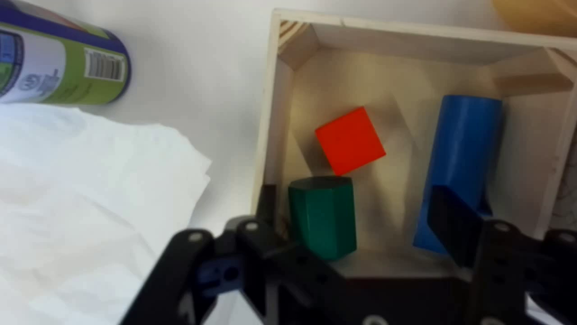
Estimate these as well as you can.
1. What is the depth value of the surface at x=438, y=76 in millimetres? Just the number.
205
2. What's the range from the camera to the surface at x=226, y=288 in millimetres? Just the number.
117
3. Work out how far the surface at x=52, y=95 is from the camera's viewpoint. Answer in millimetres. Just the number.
190
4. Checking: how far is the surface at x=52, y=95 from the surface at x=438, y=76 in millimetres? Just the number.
229
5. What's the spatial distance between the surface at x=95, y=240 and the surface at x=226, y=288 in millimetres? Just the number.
194
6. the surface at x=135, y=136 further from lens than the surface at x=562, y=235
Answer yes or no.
Yes
